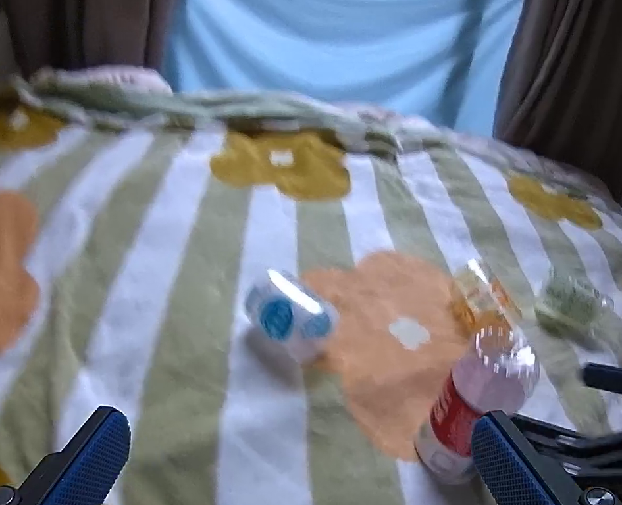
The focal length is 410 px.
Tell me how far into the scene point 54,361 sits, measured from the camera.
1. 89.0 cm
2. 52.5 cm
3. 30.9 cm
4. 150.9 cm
3. 30.9 cm
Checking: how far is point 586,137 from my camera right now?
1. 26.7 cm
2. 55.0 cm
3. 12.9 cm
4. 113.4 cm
4. 113.4 cm
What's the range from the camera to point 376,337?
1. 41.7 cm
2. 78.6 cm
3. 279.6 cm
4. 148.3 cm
1. 41.7 cm
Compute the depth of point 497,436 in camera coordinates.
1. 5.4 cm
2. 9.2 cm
2. 9.2 cm
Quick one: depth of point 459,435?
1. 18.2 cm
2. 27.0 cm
2. 27.0 cm
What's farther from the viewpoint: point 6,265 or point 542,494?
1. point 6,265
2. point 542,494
1. point 6,265
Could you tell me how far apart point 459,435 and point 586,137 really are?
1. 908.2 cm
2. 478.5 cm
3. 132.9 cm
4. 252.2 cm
3. 132.9 cm
